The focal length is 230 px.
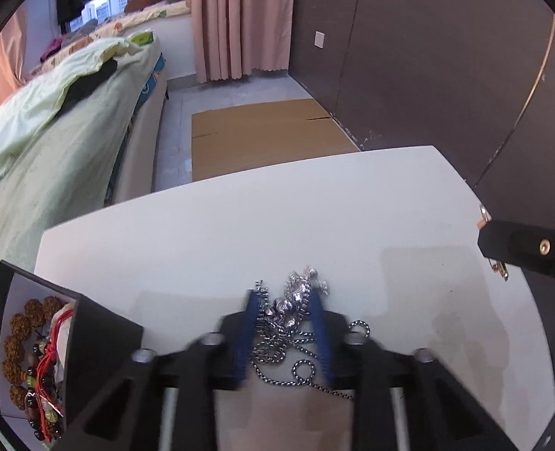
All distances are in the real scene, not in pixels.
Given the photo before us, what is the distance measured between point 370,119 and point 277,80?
87.3cm

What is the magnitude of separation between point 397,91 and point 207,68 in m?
1.155

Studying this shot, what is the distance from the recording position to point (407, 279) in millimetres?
137

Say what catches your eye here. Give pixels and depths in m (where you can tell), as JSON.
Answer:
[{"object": "shiny pendant", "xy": [294, 317], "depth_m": 0.121}, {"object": "black box", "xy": [30, 355]}, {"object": "white table", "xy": [247, 233], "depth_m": 0.155}, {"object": "dark wall", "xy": [437, 70], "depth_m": 0.433}]

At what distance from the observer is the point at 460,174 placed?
1.598 feet

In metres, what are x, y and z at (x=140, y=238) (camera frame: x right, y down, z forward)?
(-0.100, 0.009, 0.149)

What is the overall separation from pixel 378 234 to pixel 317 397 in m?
0.116

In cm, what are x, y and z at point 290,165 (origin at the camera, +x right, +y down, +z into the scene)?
(1.0, -5.0, 19.3)

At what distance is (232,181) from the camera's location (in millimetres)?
181

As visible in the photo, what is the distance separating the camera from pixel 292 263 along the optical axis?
0.143 meters

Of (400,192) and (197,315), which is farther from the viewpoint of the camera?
(400,192)

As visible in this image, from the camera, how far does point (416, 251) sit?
14.9cm

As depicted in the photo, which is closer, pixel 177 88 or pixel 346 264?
pixel 346 264

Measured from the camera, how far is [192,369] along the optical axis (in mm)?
60

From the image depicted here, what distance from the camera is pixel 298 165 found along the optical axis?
0.193 metres

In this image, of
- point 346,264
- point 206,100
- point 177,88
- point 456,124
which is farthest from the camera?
point 177,88

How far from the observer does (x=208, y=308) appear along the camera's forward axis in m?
0.125

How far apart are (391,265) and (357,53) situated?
0.969 meters
